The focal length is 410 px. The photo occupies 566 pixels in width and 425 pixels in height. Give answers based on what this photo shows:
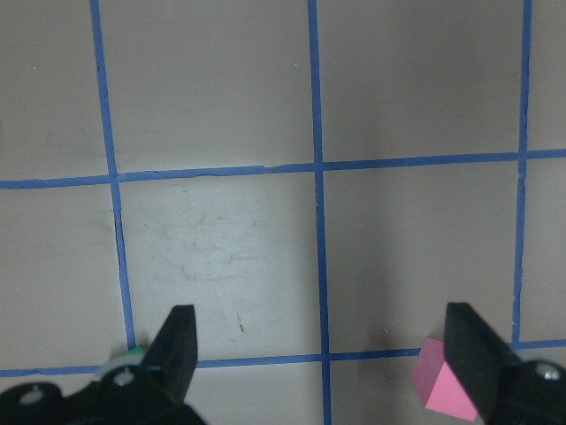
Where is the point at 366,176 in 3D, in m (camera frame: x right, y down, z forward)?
(0.089, -0.040, 0.485)

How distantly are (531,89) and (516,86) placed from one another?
0.060ft

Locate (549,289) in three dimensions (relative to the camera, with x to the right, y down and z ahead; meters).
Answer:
(0.321, 0.098, 0.510)

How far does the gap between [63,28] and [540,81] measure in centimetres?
53.9

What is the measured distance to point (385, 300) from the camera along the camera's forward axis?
50.9cm

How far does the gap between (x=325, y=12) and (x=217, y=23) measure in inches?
4.71

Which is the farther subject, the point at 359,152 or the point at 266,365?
the point at 266,365

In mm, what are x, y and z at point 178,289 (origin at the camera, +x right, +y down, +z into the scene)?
(-136, 95, 502)

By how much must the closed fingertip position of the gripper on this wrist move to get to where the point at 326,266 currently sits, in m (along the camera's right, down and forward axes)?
(0.033, 0.029, 0.342)

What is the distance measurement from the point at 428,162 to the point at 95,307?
436mm

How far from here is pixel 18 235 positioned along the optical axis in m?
0.488

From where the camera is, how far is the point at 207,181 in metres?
0.483

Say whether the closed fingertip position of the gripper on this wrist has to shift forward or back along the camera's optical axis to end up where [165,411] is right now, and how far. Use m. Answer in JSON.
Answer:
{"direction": "back", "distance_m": 0.079}

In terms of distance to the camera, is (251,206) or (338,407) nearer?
(251,206)

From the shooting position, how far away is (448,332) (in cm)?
14.1

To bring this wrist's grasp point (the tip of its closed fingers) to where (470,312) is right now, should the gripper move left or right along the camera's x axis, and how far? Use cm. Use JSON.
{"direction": "right", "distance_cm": 4.7}

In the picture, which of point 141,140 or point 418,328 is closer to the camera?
point 141,140

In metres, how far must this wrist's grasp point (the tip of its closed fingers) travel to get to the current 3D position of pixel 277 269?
0.344

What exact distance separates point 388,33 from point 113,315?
46.3 cm

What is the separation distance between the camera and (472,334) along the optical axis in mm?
121

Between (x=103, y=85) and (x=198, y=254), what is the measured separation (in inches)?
8.64

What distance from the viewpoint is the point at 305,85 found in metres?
0.468

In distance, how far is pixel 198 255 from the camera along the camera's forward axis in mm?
496

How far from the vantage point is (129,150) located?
1.561 feet

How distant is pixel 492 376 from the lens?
0.360ft
